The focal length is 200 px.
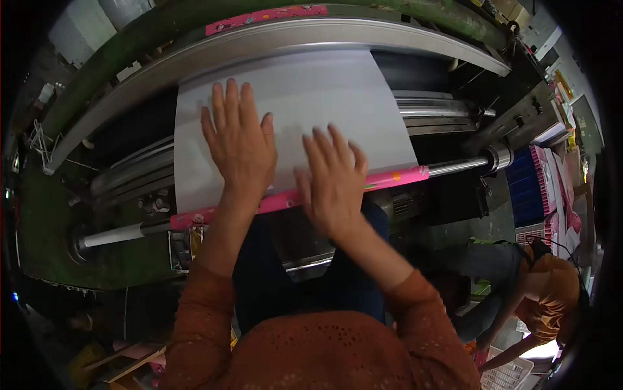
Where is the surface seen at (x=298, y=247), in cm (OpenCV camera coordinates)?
(-3.4, 24.3, 97.4)

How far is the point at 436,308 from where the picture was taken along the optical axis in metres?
0.229

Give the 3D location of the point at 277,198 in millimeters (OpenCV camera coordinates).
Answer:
(-42, -1, 295)

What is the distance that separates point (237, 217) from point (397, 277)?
9.78 inches

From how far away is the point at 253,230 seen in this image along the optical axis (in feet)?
1.443

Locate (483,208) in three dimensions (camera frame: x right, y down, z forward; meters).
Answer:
(0.590, 0.034, 0.461)

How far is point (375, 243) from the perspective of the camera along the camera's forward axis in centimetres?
27.2

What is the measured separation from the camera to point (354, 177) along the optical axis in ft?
0.828

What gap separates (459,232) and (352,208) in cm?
138.9

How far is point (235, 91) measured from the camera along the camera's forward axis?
217mm

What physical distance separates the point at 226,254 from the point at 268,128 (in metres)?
0.175

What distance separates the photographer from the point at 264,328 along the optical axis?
231 mm

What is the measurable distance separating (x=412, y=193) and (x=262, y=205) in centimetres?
71.5

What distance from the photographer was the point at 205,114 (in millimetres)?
223

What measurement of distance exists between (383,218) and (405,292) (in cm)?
28.7

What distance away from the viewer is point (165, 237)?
0.759 meters

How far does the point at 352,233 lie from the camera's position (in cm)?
26.2

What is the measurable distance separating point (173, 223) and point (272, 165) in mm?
206
